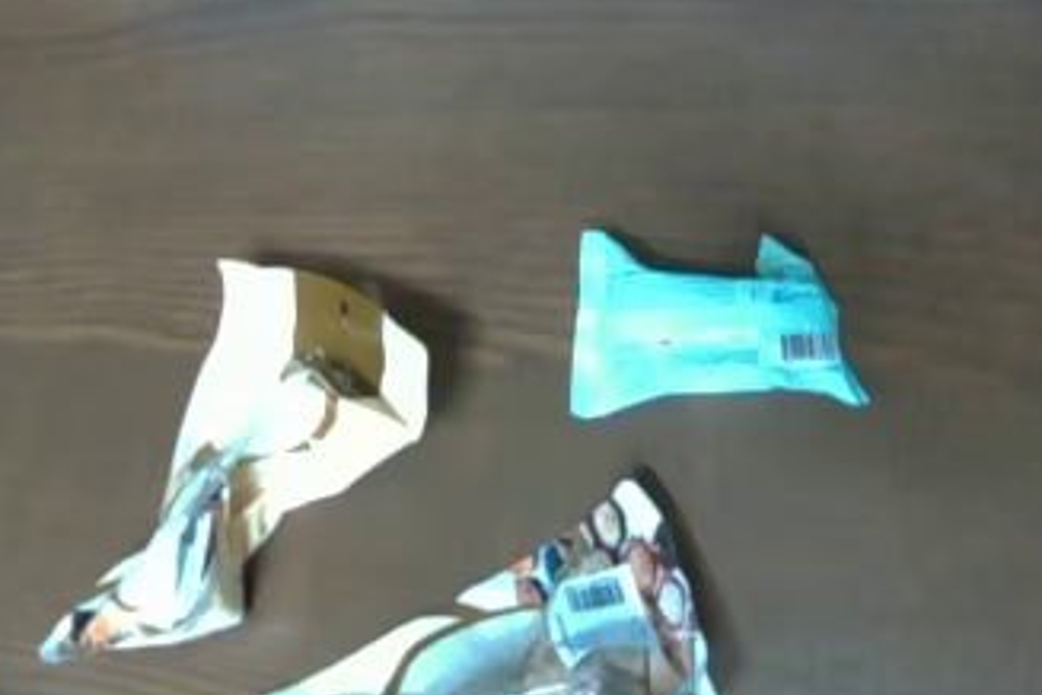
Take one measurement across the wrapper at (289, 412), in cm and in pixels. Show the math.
True size: about 17.9 cm
Edge pixels: (184, 640), (348, 287)
Size in the image = sqrt((348 - 184)^2 + (640 - 287)^2) = 389 px
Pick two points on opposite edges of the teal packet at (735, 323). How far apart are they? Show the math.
True size: about 11.0 cm
Edge pixels: (578, 323), (836, 323)
Size in the image = 836 - 578 = 258 px
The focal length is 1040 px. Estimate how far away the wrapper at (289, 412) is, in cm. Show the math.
Depth = focal length * true size / size in the image = 1040 * 17.9 / 389 = 47.9 cm
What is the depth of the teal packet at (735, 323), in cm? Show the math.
Depth = focal length * true size / size in the image = 1040 * 11.0 / 258 = 44.3 cm
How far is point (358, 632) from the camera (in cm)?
47.8
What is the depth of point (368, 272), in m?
0.551
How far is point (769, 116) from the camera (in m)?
0.512
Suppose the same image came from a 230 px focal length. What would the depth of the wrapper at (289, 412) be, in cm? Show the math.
Depth = focal length * true size / size in the image = 230 * 17.9 / 389 = 10.6 cm
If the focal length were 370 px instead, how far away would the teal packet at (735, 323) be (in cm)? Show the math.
Depth = focal length * true size / size in the image = 370 * 11.0 / 258 = 15.8 cm
